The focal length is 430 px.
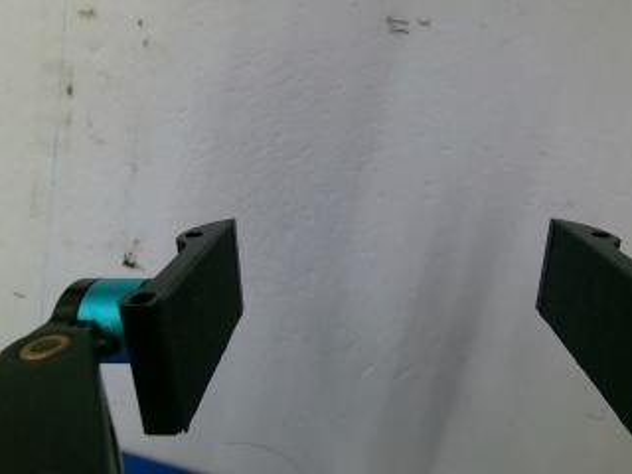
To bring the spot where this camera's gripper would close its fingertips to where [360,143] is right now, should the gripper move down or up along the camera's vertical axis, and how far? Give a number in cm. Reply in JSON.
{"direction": "up", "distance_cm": 4.4}

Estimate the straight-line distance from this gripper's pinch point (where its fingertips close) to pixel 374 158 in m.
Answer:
0.065

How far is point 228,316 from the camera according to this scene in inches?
3.89

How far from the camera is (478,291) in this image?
0.162m

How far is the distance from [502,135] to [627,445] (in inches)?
5.17

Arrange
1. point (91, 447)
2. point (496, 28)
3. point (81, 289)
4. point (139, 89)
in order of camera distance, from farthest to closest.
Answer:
point (139, 89) → point (496, 28) → point (81, 289) → point (91, 447)

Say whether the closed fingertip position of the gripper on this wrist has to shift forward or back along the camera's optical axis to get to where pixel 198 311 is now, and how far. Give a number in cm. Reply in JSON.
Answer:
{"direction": "back", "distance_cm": 2.9}

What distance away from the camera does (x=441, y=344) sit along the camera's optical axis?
0.550ft

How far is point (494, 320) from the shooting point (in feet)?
0.533

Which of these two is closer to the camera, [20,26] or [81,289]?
[81,289]

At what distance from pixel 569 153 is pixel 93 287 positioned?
0.156m

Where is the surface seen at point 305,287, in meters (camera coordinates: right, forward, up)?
(-0.004, 0.177, -0.021)

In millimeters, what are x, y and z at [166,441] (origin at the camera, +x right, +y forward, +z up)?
(-66, 198, -92)

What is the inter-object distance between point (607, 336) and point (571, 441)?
4.59 inches

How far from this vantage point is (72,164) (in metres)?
0.193

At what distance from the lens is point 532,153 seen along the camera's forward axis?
0.153m

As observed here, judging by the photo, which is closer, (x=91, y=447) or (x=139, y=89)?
(x=91, y=447)

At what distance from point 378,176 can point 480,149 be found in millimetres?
40

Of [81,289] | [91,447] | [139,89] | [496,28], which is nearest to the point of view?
[91,447]

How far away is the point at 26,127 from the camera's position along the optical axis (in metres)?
0.195

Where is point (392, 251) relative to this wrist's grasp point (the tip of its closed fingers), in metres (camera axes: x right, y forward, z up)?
(0.010, 0.055, 0.002)

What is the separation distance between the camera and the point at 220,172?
179 millimetres

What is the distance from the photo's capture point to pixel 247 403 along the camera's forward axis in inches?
7.39

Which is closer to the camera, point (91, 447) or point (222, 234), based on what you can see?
point (91, 447)

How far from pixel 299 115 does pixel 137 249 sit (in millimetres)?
90

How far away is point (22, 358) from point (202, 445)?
0.148m

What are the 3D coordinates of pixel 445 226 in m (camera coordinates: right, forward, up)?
(0.050, 0.162, 0.004)
